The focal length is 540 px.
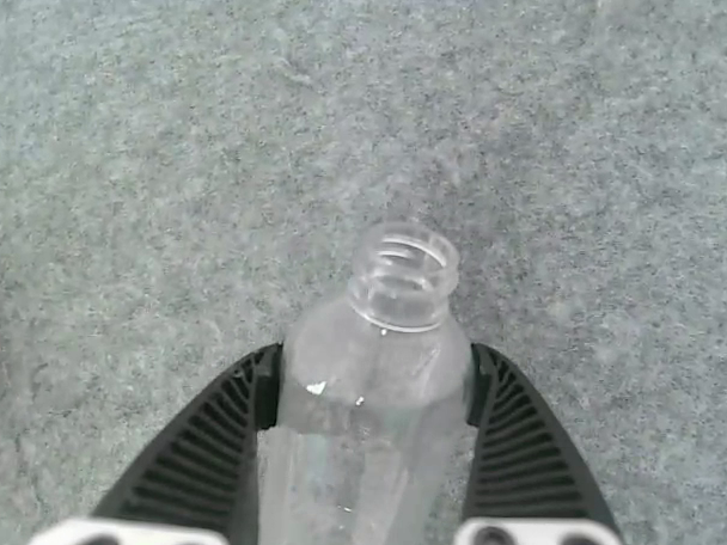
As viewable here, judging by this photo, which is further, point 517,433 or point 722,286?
point 722,286

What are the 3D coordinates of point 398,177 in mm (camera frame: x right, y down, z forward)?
(17, -47, 265)

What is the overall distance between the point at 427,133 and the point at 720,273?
0.478 ft

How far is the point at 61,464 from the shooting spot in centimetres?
24.1

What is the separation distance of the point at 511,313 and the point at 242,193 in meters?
0.145

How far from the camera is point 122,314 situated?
26.2 cm

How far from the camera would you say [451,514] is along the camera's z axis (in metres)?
0.200

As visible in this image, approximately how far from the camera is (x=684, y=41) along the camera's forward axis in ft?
0.876

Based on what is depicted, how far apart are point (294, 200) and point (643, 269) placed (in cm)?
16.4

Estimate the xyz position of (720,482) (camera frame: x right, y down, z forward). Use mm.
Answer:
(135, 79, 200)

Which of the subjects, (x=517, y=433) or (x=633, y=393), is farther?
(x=633, y=393)

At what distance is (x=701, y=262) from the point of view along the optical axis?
9.03 inches

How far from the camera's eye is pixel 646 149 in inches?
9.86

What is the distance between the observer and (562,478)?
0.290 ft

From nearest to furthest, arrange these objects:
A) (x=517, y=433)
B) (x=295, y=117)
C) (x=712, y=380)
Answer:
(x=517, y=433) < (x=712, y=380) < (x=295, y=117)

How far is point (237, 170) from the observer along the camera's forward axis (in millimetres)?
281

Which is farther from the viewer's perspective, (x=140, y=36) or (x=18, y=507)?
(x=140, y=36)

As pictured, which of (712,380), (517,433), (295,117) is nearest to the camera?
(517,433)

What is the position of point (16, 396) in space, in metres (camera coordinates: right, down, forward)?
(-0.162, 0.058, 0.256)

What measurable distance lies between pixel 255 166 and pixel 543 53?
159 mm

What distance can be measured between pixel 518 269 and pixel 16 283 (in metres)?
0.248

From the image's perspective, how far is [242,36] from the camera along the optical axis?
311mm
